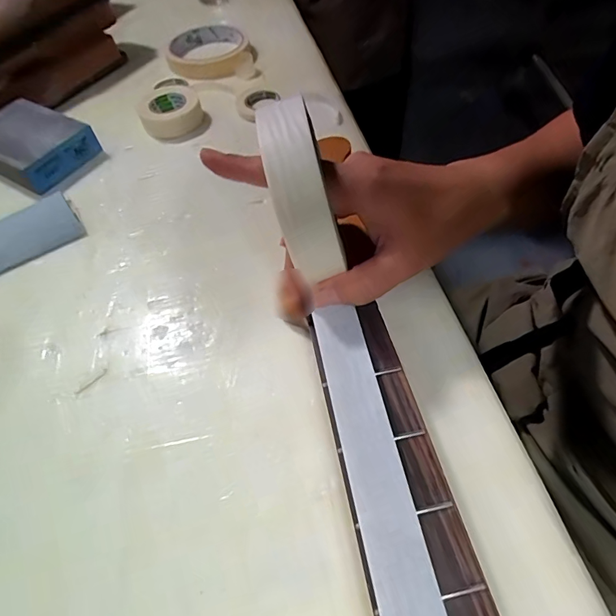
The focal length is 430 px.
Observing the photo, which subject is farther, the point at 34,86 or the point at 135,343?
the point at 34,86

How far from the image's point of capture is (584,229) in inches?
9.28

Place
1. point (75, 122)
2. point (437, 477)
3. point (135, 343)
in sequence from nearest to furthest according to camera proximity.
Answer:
point (437, 477) → point (135, 343) → point (75, 122)

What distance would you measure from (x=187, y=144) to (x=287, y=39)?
0.654 ft

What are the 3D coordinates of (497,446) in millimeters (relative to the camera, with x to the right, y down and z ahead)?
(104, 76, 235)

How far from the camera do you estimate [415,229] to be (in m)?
0.218

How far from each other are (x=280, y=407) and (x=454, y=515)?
0.340ft

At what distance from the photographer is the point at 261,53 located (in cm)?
45.9

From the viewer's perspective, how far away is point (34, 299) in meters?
0.300

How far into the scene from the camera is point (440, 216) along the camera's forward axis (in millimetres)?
221

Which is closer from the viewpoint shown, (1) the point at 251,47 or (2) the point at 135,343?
(2) the point at 135,343

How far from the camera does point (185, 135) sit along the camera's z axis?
1.284 feet

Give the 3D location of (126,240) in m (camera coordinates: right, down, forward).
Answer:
(-0.139, -0.052, 0.327)

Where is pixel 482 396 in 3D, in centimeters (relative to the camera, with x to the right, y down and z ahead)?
(10.0, 5.1, 24.5)

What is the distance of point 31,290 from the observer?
30.5 cm

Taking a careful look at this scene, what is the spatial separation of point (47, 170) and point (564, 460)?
0.499m

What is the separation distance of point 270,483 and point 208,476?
0.034 metres

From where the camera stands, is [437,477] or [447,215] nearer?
[437,477]

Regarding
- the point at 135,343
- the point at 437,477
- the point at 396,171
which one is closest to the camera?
the point at 437,477

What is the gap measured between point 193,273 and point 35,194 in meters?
0.176

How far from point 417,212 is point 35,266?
0.901 ft

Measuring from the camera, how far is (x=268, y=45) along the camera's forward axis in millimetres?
464

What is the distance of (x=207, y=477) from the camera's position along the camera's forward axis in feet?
0.745
